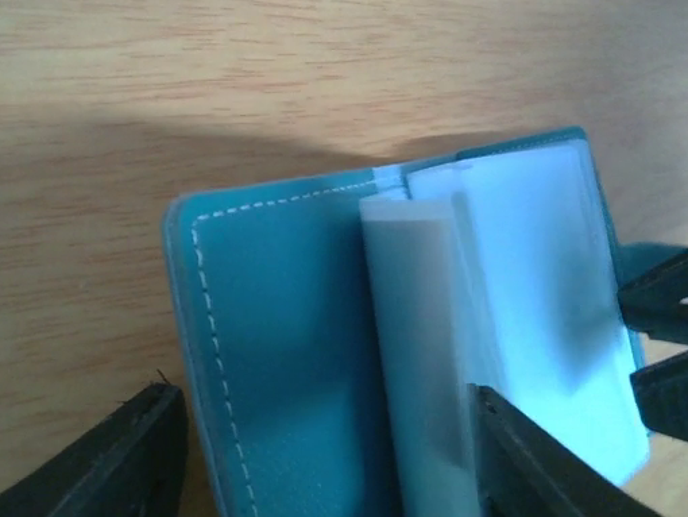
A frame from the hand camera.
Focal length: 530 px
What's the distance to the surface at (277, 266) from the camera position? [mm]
88 millimeters
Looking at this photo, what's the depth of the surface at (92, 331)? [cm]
9.3 centimeters
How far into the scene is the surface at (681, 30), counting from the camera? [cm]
22.6 centimeters
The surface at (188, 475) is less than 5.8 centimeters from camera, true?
no
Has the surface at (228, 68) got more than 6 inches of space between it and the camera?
no
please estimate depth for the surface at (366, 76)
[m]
0.131 meters
